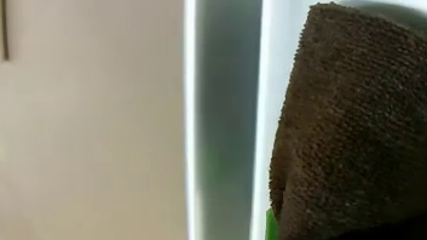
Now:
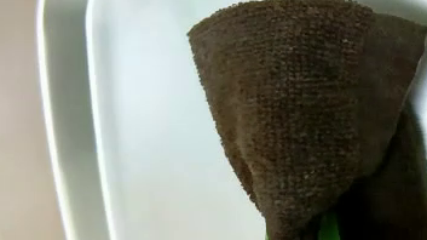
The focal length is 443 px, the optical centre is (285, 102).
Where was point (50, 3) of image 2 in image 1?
out of view
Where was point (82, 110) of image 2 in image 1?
[248, 65]
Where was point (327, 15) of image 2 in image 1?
moved
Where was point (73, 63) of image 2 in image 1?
out of view
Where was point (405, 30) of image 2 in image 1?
moved
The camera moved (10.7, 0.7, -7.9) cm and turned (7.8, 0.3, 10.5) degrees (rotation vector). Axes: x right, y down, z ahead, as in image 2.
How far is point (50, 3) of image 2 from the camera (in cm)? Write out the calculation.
In image 1: out of view, so can't triangulate
Estimated depth: about 22.1 cm
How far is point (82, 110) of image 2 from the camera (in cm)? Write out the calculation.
In image 1: (248, 65)
Lens distortion: too large to triangulate
Estimated depth: about 24.8 cm
